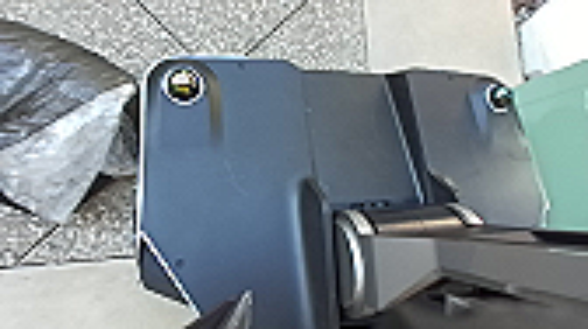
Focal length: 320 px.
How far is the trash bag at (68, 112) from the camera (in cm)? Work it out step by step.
True span ~ 28.6 cm
Endpoints: (68, 43), (68, 215)
Apparent span = 215 - 43 = 172 px
Depth = focal length * true span / apparent span = 320 * 28.6 / 172 = 53.2 cm
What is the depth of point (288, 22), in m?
0.835
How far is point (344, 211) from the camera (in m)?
0.403
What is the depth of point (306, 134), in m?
0.489
